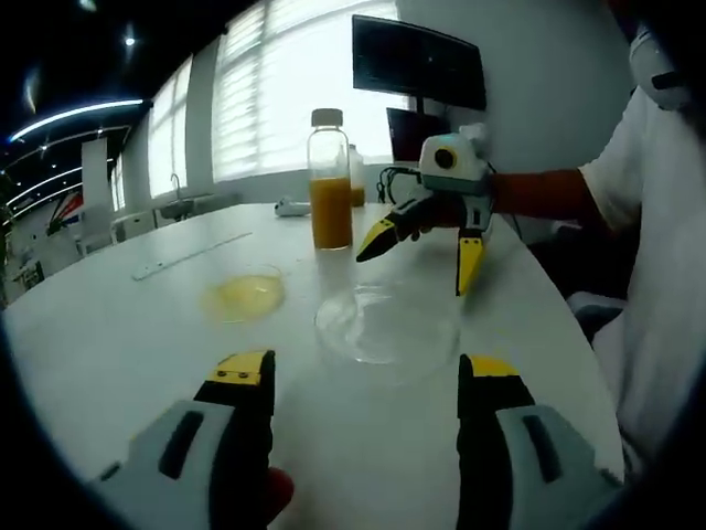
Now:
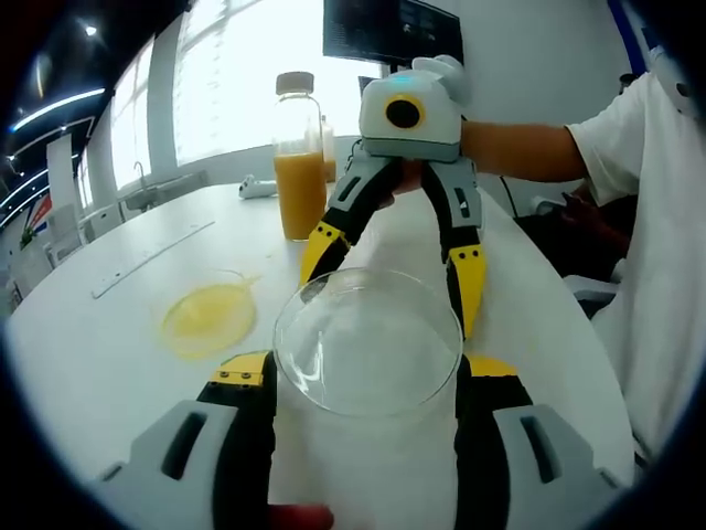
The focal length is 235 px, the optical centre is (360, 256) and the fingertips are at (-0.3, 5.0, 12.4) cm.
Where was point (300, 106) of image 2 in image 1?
[331, 138]
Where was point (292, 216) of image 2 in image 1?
[322, 230]
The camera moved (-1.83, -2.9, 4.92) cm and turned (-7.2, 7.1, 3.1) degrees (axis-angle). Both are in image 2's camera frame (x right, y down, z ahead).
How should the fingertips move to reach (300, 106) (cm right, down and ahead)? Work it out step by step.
Match in image 1: (331, 138)
Lens distortion: too large to triangulate
Estimated depth ≈ 23.4 cm
Right of the camera ≈ -7.3 cm
Down from the camera ≈ -18.0 cm
Offset = (right, down, depth) − fingertips = (-7.3, -18.0, 23.4) − (-0.3, 5.0, 12.4) = (-7.0, -23.0, 11.0) cm
Between the fingers? no
